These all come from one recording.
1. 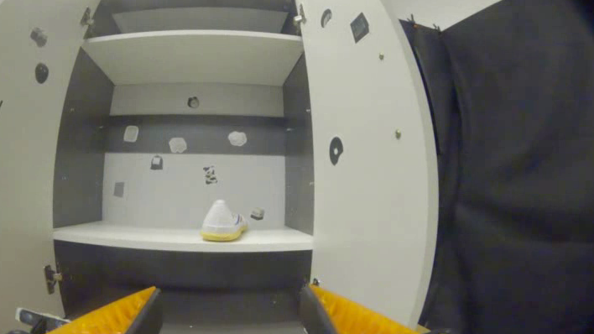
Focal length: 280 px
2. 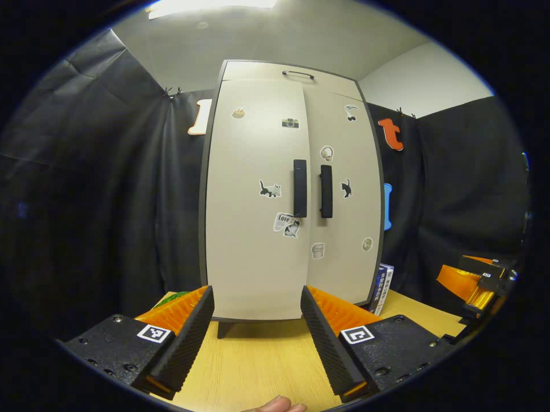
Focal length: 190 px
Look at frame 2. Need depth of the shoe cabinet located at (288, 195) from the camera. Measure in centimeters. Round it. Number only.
43
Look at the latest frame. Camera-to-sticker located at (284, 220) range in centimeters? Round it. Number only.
43
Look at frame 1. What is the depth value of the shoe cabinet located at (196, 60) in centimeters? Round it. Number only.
58
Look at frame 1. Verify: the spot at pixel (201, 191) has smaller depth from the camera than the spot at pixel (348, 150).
no
